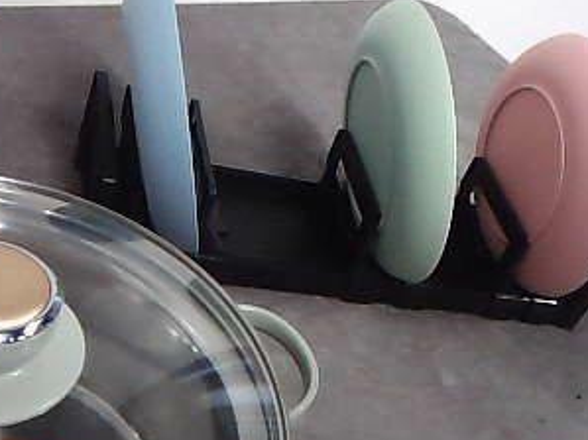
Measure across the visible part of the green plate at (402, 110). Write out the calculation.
Physical span: about 19.1 cm
Opposite edges: (400, 0), (400, 277)
Span in pixels = 277 - 0 = 277 px
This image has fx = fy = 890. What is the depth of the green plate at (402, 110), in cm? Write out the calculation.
Depth = focal length * physical span / span in pixels = 890 * 19.1 / 277 = 61.4 cm
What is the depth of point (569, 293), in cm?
71.0
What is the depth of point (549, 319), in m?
0.730
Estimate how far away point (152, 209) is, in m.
0.529
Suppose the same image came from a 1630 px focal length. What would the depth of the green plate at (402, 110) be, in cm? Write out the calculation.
Depth = focal length * physical span / span in pixels = 1630 * 19.1 / 277 = 112.4 cm
